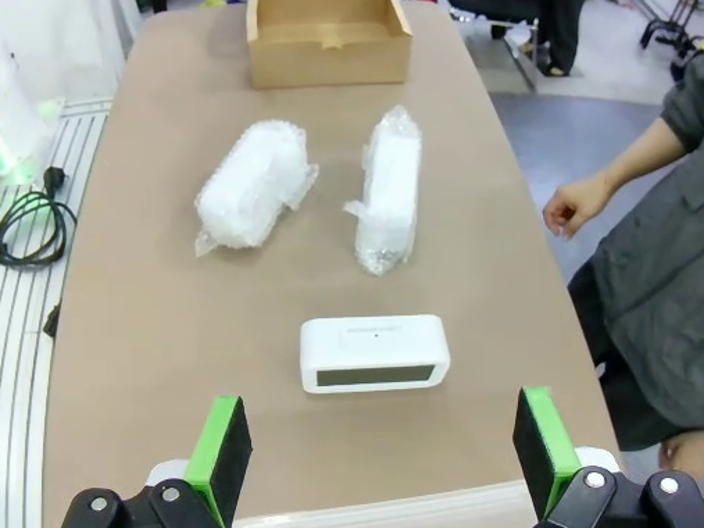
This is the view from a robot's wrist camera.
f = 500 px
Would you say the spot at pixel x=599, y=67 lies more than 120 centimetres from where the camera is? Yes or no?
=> Yes
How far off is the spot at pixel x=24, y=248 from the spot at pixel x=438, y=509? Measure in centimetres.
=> Approx. 74.0 centimetres
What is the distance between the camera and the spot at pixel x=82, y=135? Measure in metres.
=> Approx. 0.859 metres
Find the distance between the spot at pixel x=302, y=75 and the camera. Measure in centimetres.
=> Approx. 73.0 centimetres
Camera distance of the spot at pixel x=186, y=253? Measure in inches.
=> Approx. 22.5 inches
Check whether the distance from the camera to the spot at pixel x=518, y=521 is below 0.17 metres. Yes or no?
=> No
